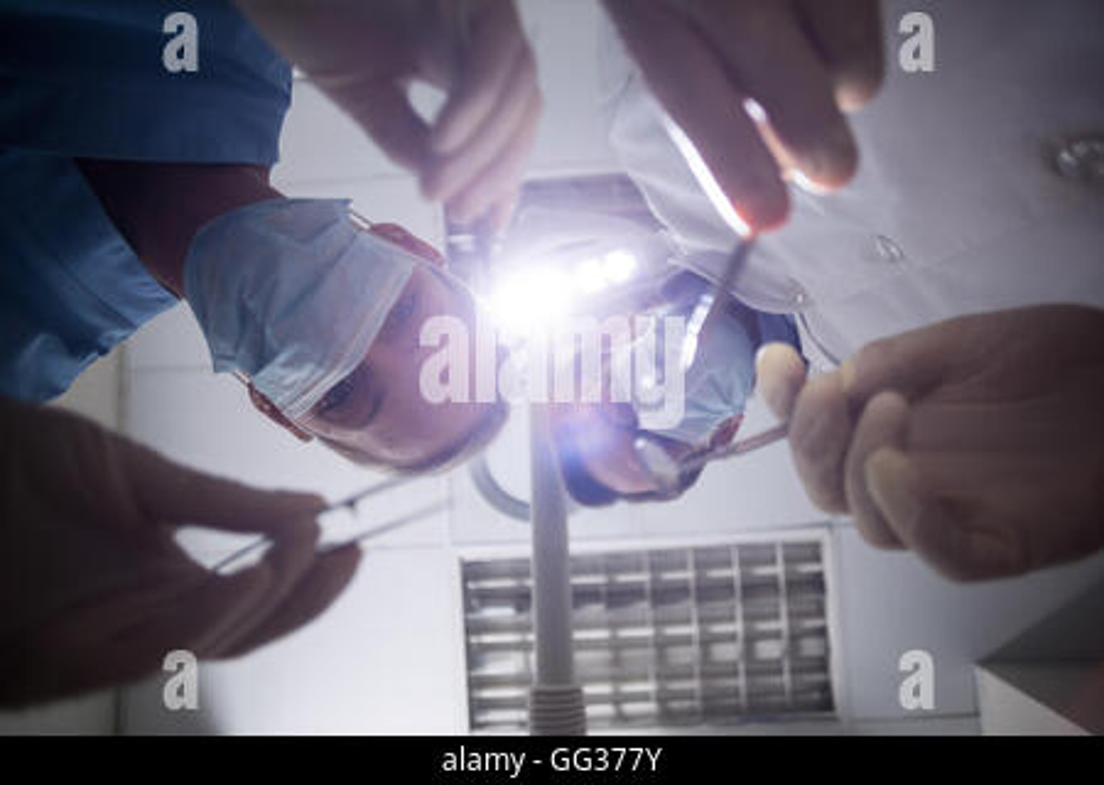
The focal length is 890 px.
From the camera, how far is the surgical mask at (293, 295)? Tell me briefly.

I'd estimate 56.7 centimeters.

